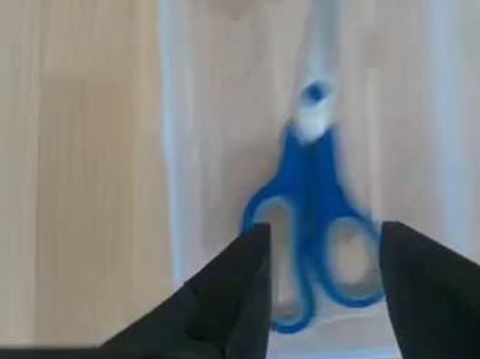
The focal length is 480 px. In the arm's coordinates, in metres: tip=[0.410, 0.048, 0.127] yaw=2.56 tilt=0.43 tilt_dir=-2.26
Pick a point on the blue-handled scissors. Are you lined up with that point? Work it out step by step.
Blue-handled scissors: at (313, 202)
Where the gripper would land: (287, 215)
Offset right in the image: about 0.014 m
Offset up in the image: about 0.007 m
Image right, in the arm's axes = (cos(yaw), sin(yaw)) = (cos(2.56), sin(2.56)) = (-0.836, 0.549)
Image up, in the arm's axes = (-sin(yaw), cos(yaw)) = (-0.549, -0.836)
Move = offset right * image right + offset up * image up = 0.014 * (-0.836, 0.549) + 0.007 * (-0.549, -0.836) = (-0.016, 0.002) m
Target = tip + move = (0.410, 0.048) + (-0.016, 0.002) = (0.394, 0.050) m
Length of the move = sqrt((-0.016)^2 + 0.002^2) = 0.016 m
Lined up (within 0.02 m)? 0.016 < 0.02, so yes
